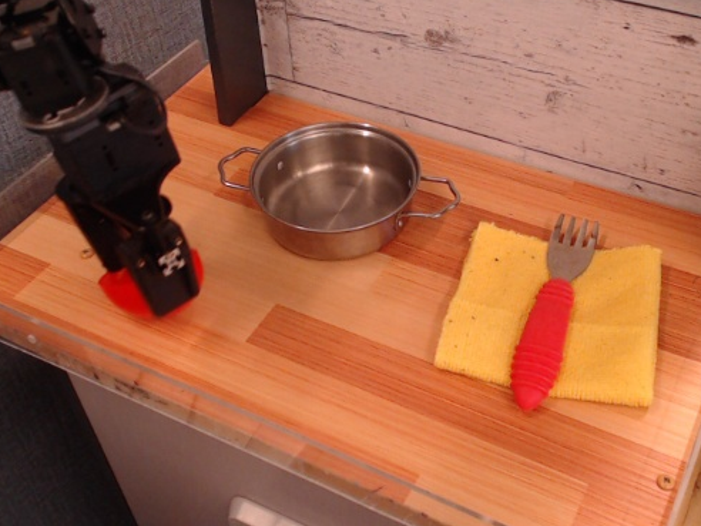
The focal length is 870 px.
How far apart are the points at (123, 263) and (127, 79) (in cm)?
11.7
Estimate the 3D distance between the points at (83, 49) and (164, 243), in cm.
9.0
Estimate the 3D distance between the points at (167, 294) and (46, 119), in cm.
10.0
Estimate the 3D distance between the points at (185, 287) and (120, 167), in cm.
6.7
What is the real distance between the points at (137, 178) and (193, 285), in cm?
6.0
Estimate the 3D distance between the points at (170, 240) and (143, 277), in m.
0.022
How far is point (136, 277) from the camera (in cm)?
40.7
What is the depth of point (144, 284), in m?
0.403
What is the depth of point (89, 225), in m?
0.447
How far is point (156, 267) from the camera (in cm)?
40.1
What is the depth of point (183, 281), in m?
0.426
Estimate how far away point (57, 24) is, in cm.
35.7
